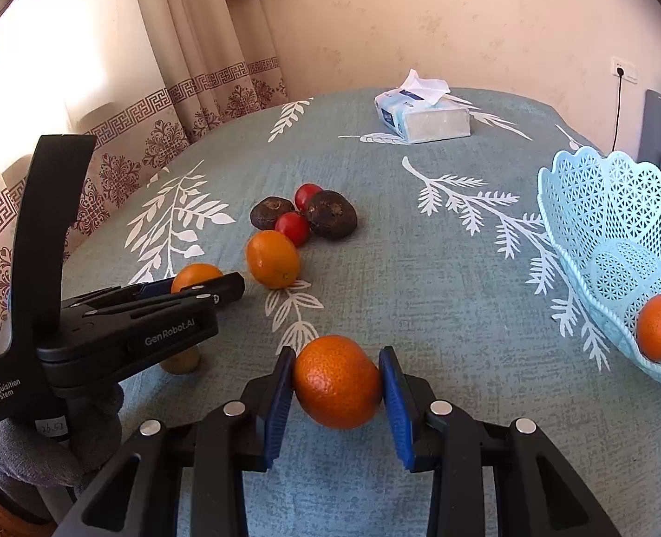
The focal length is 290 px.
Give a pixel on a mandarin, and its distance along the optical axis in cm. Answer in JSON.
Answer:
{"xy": [337, 381], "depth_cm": 9.6}

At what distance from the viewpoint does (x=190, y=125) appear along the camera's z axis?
601 millimetres

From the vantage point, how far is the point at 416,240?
201 mm

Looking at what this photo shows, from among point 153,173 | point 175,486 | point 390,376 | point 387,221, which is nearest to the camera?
point 175,486

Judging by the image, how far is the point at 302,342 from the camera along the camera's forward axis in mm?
164

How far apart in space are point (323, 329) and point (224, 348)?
0.218ft

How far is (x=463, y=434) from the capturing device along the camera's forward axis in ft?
0.20

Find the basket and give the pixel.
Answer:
(617, 221)

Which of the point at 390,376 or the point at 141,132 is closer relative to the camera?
the point at 390,376

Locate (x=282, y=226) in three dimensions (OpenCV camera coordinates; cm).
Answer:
(-3.7, -3.2, 21.9)

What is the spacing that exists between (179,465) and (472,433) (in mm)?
82

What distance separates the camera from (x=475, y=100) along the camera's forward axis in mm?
401

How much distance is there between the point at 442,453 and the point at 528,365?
98 mm

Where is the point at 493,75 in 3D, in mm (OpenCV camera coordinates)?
(629, -766, 794)

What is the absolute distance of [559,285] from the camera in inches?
5.64

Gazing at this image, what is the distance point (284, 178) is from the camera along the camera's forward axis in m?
0.32

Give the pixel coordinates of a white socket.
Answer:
(627, 68)

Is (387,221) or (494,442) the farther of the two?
(387,221)

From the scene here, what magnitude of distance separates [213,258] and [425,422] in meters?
0.23

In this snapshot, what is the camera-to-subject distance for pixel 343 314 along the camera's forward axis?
17.1cm

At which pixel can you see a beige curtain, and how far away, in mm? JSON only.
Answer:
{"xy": [199, 68], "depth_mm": 557}
